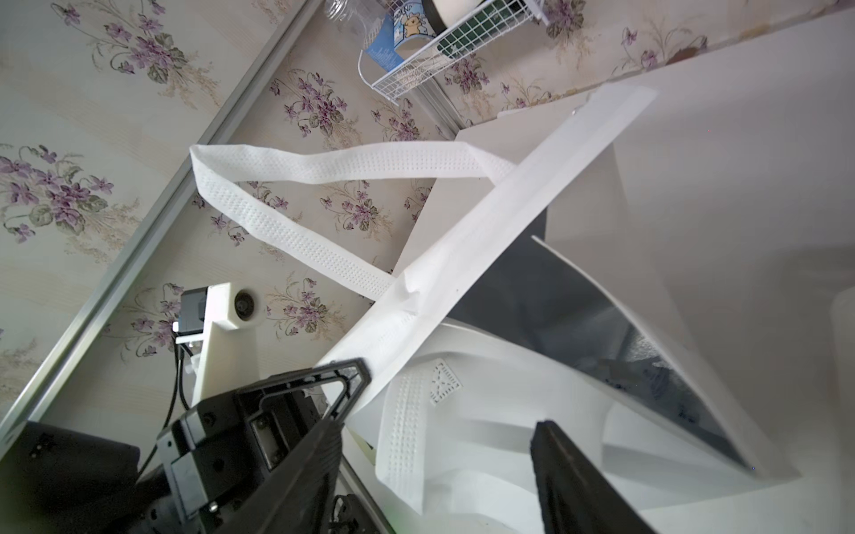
- Gripper needs to face the white strap seen at (x=227, y=163). What's the shift across and up/down? In cm, please.
- 10.4 centimetres left; 6.3 centimetres up
- After going 18 centimetres forward, am I still short of the white strap seen at (x=227, y=163)? Write 1 for yes and 0 for no.
- 0
